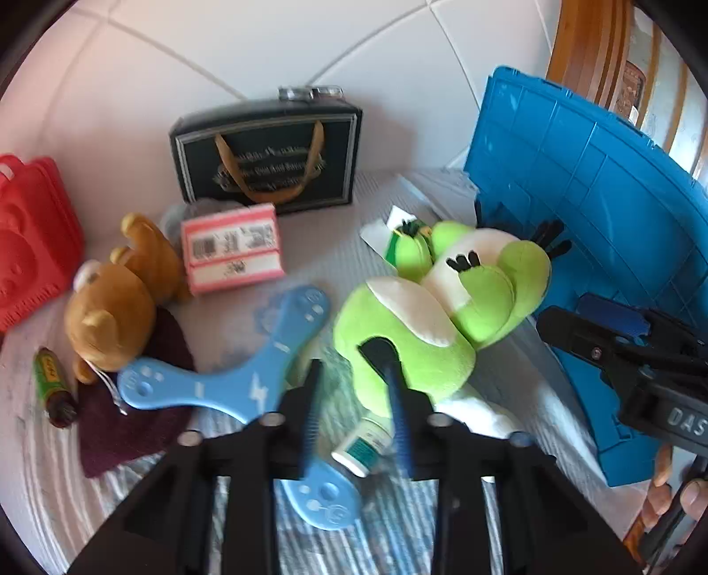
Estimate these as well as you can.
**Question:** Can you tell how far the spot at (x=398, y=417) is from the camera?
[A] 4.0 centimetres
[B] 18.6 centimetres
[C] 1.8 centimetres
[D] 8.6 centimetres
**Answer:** [D]

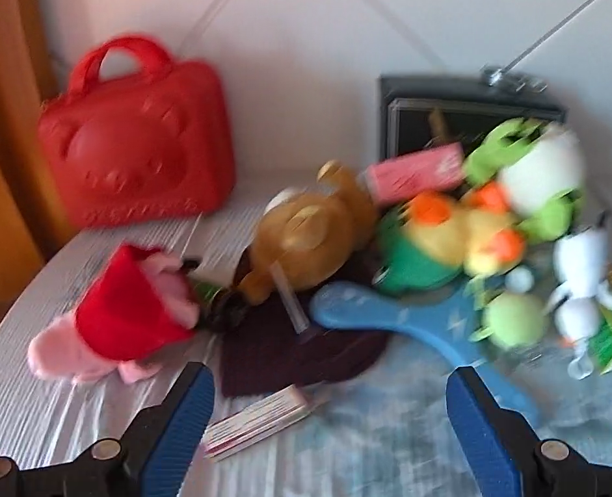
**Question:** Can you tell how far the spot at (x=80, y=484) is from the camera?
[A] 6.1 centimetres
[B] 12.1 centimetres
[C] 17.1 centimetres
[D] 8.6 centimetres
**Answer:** [A]

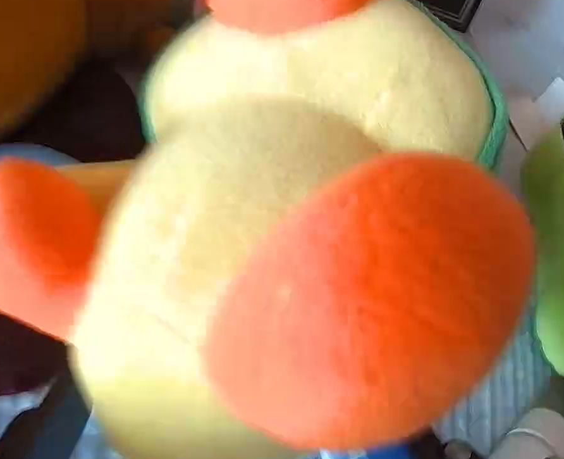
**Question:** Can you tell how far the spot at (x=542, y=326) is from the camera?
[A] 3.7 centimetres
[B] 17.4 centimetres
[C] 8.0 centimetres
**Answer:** [B]

